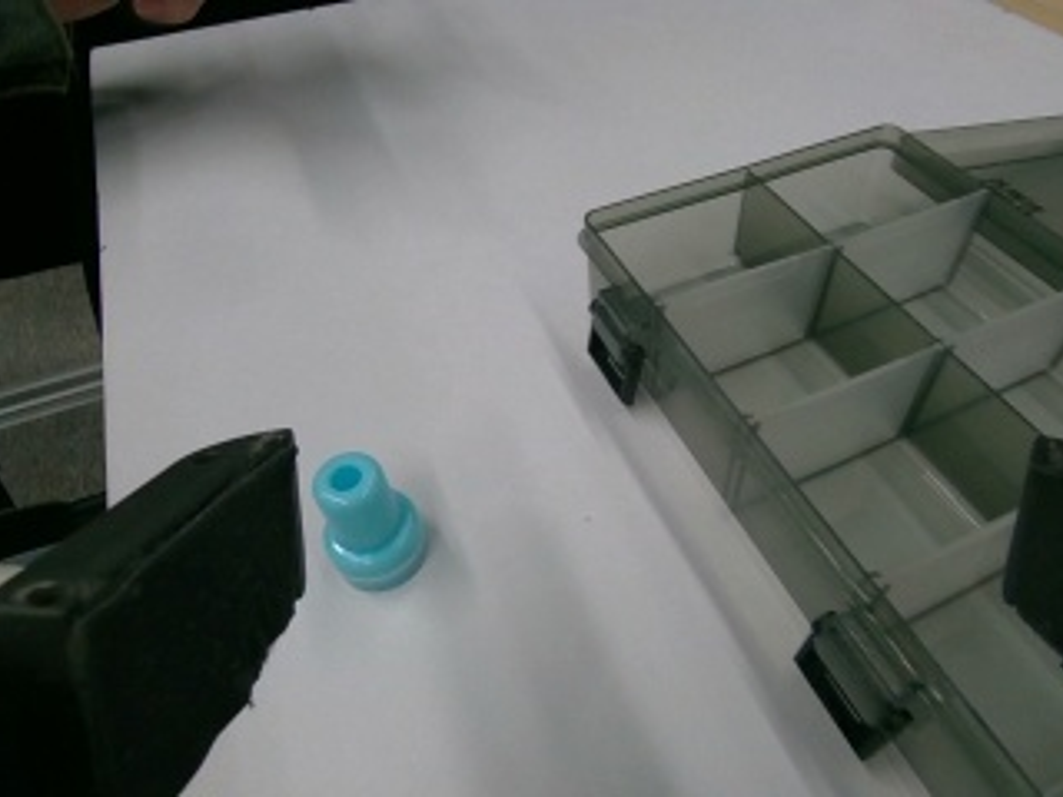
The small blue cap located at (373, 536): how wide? about 2.3 centimetres
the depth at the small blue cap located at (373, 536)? about 18.7 centimetres
